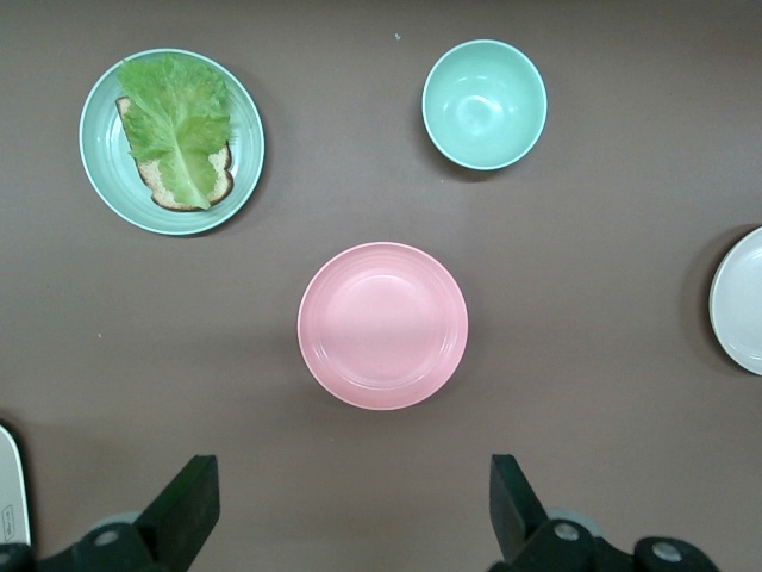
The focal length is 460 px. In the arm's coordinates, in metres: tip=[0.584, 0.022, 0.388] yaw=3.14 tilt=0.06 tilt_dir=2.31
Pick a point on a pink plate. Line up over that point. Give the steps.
Pink plate: pixel (382, 328)
Where the gripper would land: (363, 300)
Offset right in the picture ≈ 0.022 m
Offset up in the picture ≈ -0.034 m
Picture right, in the arm's axes = (cos(yaw), sin(yaw)) = (cos(3.14), sin(3.14)) = (-1.000, 0.002)
Picture up, in the arm's axes = (-sin(yaw), cos(yaw)) = (-0.002, -1.000)
Move = offset right × picture right + offset up × picture up = 0.022 × (-1.000, 0.002) + (-0.034) × (-0.002, -1.000) = (-0.022, 0.034) m
Target = tip + move = (0.584, 0.022) + (-0.022, 0.034) = (0.562, 0.056) m
Distance to move = √((-0.022)² + 0.034²) = 0.040 m
Lined up to begin with (within 0.02 m)? 0.040 ≥ 0.02, so no
